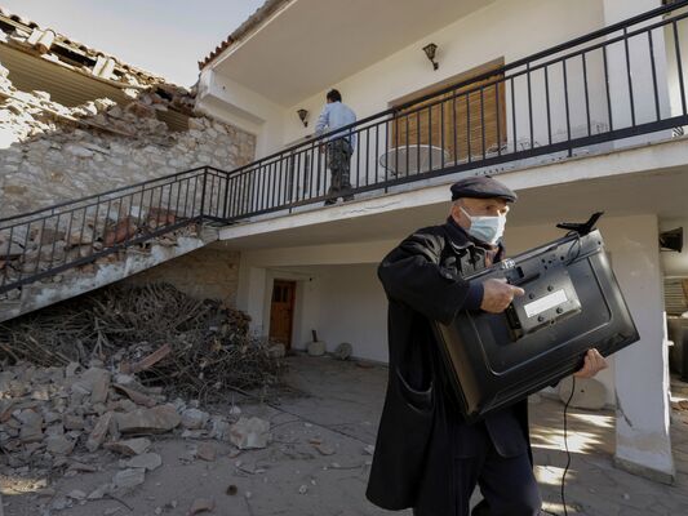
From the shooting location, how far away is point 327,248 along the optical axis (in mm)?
6803

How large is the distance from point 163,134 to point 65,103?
1562 millimetres

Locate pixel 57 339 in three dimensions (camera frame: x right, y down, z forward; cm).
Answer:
(-358, 102, 460)

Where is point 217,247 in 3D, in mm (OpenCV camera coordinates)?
(-2638, -228, 7732)

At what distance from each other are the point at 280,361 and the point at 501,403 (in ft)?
16.6

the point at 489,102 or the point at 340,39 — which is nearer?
the point at 489,102

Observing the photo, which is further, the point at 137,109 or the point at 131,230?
the point at 137,109

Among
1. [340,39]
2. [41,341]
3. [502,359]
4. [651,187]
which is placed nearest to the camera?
[502,359]

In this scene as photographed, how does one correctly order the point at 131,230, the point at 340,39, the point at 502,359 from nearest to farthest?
1. the point at 502,359
2. the point at 131,230
3. the point at 340,39

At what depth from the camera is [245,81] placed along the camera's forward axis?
7.77 m

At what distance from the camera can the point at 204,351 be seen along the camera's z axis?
5065mm

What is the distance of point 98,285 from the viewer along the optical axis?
15.9 ft

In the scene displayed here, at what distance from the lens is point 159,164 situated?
23.3 ft

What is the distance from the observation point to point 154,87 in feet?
23.1

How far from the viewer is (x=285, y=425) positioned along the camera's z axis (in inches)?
163

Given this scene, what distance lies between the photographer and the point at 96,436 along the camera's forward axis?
10.4 ft

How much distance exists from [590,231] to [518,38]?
15.9 feet

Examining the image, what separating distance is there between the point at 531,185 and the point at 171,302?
216 inches

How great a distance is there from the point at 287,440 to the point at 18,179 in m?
5.58

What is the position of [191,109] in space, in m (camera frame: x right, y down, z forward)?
(-3.13, -3.05, 7.60)

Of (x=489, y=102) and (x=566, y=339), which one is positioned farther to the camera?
(x=489, y=102)

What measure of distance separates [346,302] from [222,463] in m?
6.31

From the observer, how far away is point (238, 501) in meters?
2.64
